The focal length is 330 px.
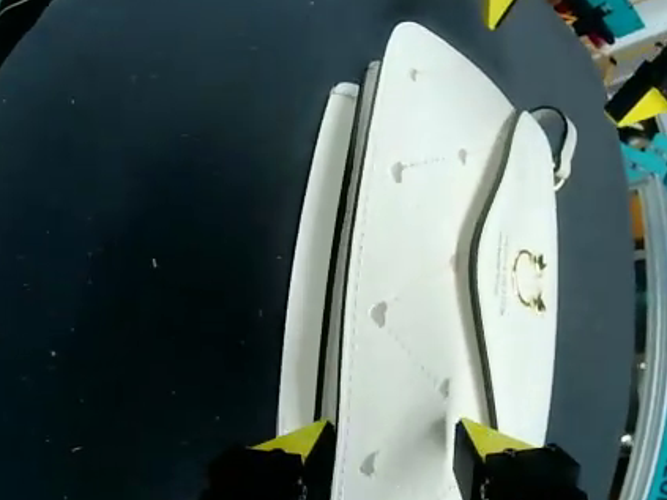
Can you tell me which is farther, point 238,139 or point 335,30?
point 335,30

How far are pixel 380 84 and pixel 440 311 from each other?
0.086 meters

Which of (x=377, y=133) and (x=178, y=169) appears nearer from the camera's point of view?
(x=377, y=133)

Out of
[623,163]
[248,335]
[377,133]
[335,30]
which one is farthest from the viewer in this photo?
[623,163]

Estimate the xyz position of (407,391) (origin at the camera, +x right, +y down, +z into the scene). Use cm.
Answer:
(2.3, 4.6, 9.9)

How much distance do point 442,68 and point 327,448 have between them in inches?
6.08

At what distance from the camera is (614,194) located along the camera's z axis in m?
0.333

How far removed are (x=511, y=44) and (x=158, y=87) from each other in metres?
0.341

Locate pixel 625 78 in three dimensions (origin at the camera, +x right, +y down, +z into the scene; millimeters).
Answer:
(2661, -1873, 2003)

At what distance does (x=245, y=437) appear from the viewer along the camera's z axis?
0.124 m

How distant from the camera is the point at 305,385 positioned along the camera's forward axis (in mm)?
138

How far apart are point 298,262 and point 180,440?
94mm

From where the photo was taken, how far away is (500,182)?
12.8 cm

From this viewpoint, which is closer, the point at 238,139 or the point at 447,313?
the point at 447,313

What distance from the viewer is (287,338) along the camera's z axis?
0.459ft

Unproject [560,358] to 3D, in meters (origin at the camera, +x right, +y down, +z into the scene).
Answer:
(0.186, 0.086, 0.218)

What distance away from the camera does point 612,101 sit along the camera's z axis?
5.13 inches

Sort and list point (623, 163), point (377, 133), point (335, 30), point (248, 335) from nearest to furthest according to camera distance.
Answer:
point (377, 133)
point (248, 335)
point (335, 30)
point (623, 163)

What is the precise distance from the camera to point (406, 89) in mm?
117

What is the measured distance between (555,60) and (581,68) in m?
0.125

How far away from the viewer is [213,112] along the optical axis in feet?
0.477

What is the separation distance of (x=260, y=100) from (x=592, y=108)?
1.592ft

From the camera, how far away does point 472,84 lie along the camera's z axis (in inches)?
5.37
